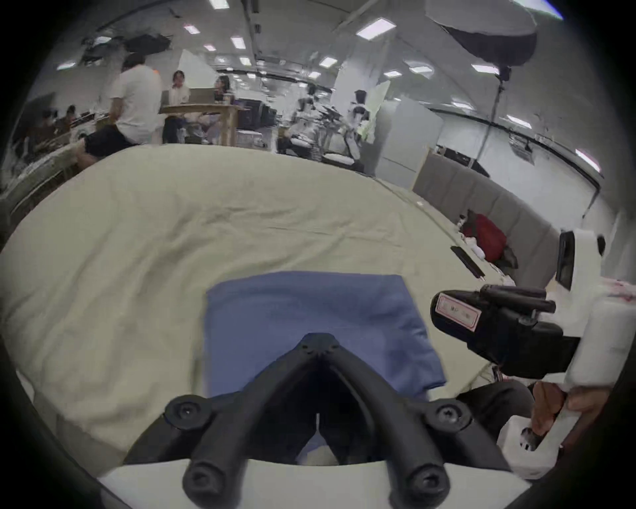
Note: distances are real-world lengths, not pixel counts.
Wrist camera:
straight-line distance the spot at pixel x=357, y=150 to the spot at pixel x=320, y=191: 280.2 centimeters
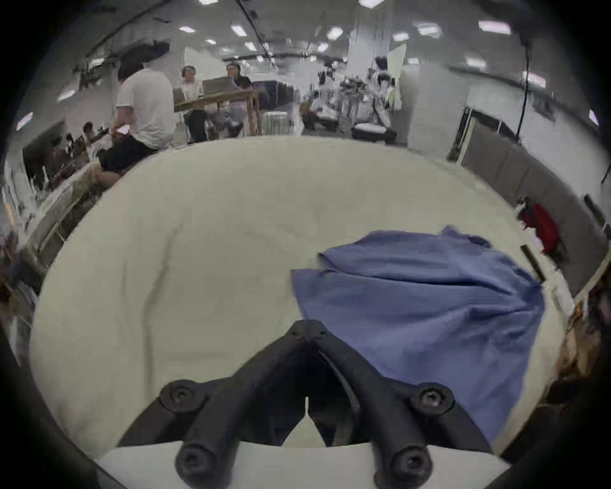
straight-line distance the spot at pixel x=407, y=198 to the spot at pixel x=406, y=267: 25.4 centimeters
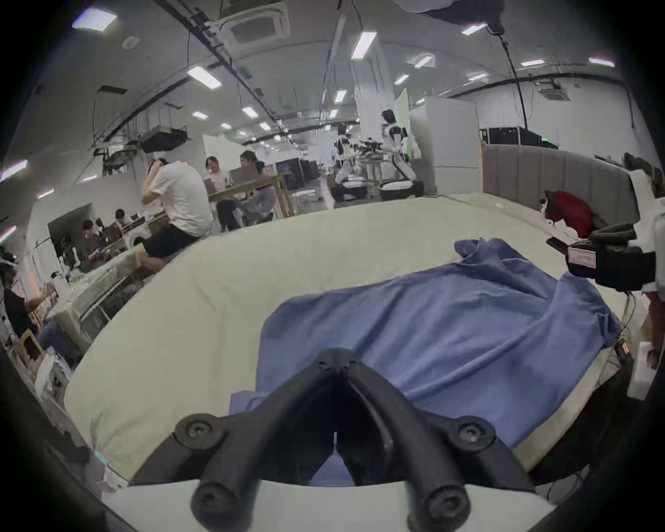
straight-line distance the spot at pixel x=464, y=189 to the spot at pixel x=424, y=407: 368.2 centimeters
